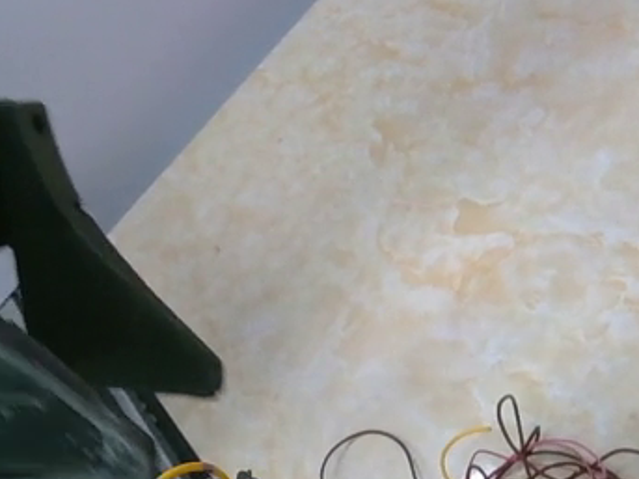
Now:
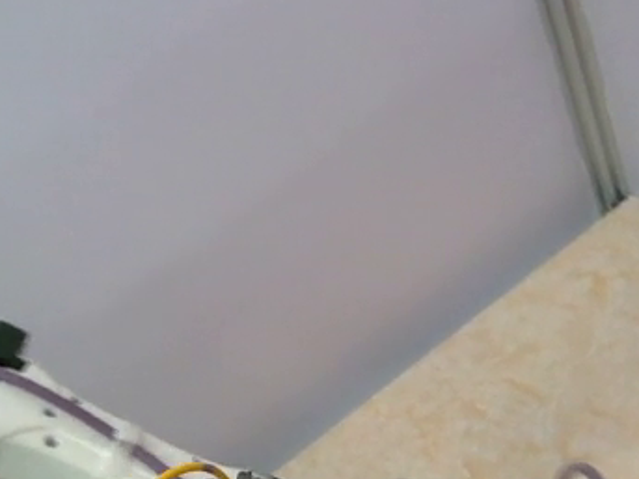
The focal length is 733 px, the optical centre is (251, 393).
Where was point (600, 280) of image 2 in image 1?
out of view
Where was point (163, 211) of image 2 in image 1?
out of view
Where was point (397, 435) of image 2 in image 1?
[291, 107]
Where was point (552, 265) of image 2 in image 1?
out of view
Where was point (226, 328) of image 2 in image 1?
out of view
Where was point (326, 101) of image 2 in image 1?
out of view
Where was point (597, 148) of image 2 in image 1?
out of view
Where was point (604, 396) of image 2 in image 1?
out of view
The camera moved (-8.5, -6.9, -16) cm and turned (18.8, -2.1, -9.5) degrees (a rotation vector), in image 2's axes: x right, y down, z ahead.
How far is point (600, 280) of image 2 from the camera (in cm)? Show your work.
Match in image 1: out of view, so can't triangulate
Depth by eye: about 85.0 cm
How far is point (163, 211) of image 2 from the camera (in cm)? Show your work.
Match in image 1: out of view, so can't triangulate
Depth by eye: about 78.3 cm
